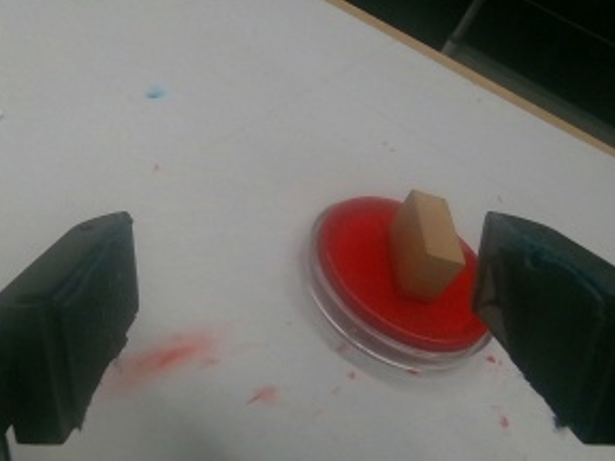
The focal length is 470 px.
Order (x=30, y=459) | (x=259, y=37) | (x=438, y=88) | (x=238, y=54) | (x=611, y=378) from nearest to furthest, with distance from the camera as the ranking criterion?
(x=611, y=378) < (x=30, y=459) < (x=238, y=54) < (x=259, y=37) < (x=438, y=88)

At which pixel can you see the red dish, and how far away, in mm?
(372,291), 170 mm

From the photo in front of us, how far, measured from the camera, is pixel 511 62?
156.9 centimetres

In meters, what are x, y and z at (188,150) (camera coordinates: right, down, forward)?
(-0.056, -0.038, 0.215)

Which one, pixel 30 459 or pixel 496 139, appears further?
pixel 496 139

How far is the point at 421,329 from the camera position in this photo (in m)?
0.17

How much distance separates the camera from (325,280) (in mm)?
173

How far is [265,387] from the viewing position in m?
0.15

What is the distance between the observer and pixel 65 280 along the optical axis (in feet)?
0.22

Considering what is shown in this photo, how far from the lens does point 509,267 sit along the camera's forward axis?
0.298 ft

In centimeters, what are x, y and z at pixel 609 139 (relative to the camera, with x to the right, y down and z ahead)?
(95.0, -28.8, 154.0)

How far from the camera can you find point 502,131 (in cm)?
36.6

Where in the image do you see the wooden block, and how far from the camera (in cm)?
(423, 240), 16.4 cm

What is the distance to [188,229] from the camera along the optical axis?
0.593ft

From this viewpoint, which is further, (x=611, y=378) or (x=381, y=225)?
(x=381, y=225)

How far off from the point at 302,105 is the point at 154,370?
193 millimetres

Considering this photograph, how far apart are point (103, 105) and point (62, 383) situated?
18.4 centimetres

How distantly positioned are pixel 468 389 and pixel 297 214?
9.8 centimetres

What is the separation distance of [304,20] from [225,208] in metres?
0.26
